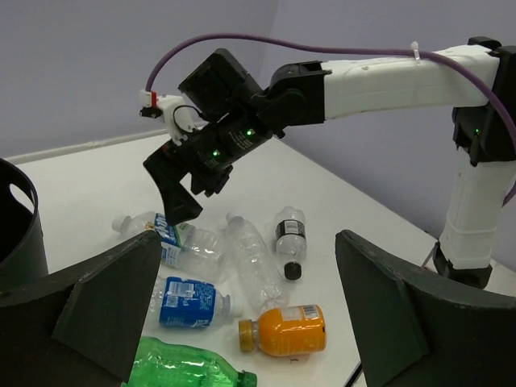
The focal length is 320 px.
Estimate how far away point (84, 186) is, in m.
0.63
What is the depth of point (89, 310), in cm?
8.5
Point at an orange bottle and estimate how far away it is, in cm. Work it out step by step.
Pixel: (294, 330)
Edges: (239, 336), (324, 328)
Size in the image = √((324 - 239)² + (336 - 328)²) = 85 px
Actual size ≈ 11.6 cm
Distance = focal length × actual size / size in the image = 320 × 11.6 / 85 = 43.7 cm
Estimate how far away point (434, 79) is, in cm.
33.8
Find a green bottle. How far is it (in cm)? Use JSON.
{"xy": [164, 364], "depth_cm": 35.2}
